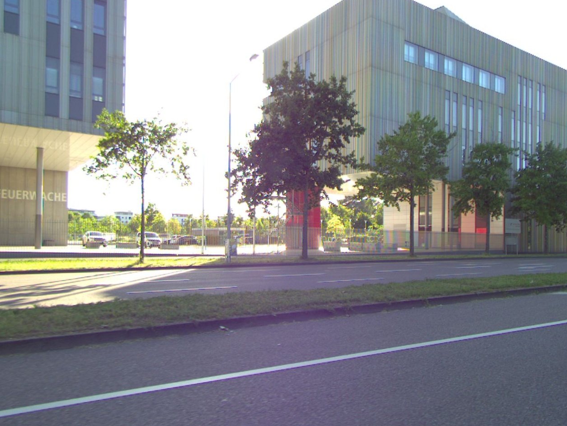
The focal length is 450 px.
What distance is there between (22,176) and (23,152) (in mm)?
2137

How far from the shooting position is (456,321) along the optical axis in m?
7.42

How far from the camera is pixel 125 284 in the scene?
11638mm

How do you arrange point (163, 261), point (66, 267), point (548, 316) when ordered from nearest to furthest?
point (548, 316) < point (66, 267) < point (163, 261)

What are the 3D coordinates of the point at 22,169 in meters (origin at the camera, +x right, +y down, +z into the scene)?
(-24.10, -3.81, 39.84)

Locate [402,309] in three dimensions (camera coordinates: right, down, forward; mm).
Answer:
(2184, 1706, 8330)

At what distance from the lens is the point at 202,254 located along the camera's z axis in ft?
87.5

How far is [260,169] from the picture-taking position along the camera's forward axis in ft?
83.3

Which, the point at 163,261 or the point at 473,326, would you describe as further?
the point at 163,261

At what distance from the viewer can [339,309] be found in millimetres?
7834

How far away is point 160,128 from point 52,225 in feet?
84.8

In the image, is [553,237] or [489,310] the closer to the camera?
[489,310]

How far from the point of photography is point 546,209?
4487cm

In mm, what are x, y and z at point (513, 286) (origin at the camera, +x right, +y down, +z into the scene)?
(5615, 1742, 11280)

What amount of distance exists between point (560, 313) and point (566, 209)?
49333 mm

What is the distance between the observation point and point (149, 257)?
23.7m

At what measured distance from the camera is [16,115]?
24.1 metres

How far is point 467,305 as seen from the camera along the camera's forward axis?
29.9ft

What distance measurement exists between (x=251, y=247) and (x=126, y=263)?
15.2 meters

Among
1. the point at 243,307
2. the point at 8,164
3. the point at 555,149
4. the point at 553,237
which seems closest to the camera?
the point at 243,307

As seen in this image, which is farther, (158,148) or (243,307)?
(158,148)

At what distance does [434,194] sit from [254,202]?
128 ft

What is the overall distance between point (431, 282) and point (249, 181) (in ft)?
59.9
